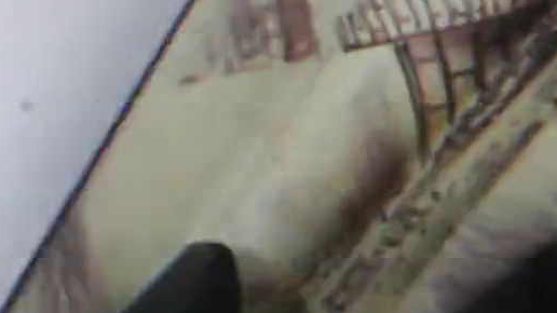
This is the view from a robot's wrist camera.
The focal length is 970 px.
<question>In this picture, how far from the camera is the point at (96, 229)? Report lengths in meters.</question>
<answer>Roughly 0.13 meters</answer>
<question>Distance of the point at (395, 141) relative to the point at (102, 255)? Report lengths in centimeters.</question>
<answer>Roughly 4 centimeters</answer>
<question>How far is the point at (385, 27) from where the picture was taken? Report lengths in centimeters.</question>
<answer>Roughly 12 centimeters</answer>
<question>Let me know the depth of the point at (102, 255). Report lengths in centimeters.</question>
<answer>Roughly 13 centimeters</answer>
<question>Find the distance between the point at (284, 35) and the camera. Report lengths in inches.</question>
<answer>Roughly 5 inches</answer>
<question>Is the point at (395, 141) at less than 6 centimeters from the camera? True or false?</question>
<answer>False</answer>
